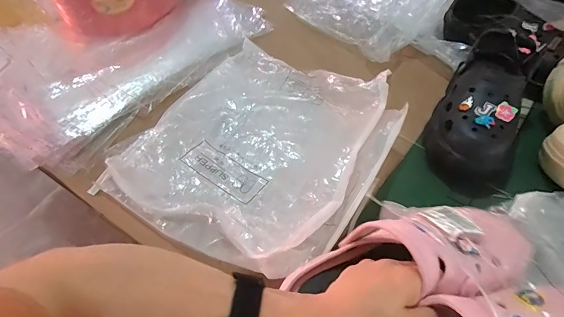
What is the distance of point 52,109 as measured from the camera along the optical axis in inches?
20.43

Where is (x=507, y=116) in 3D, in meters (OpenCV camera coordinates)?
(0.302, -0.056, 0.472)

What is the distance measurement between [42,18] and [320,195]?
752mm

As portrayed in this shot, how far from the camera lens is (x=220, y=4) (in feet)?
2.472

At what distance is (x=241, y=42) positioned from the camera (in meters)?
0.670

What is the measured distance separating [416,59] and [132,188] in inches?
21.87

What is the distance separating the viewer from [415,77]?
639 millimetres

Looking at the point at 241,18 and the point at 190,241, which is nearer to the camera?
the point at 190,241

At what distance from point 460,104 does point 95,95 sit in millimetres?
538

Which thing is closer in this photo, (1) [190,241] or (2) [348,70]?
(1) [190,241]

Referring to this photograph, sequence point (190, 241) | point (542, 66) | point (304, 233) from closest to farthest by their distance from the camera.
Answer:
point (304, 233) → point (190, 241) → point (542, 66)

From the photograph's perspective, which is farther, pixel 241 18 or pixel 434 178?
pixel 241 18

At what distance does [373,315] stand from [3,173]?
1536mm

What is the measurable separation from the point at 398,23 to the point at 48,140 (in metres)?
0.618

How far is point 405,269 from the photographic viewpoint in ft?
0.884

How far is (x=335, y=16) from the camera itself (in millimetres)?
691

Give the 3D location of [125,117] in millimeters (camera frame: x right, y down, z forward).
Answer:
(-247, -64, 554)

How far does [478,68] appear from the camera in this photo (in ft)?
1.717

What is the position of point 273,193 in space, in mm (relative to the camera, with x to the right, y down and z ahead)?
(-11, 46, 463)

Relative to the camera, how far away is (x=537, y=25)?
57.9 cm

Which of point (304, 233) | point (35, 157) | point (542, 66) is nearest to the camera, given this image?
point (304, 233)

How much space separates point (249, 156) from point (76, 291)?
308 mm

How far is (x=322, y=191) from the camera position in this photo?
437 millimetres
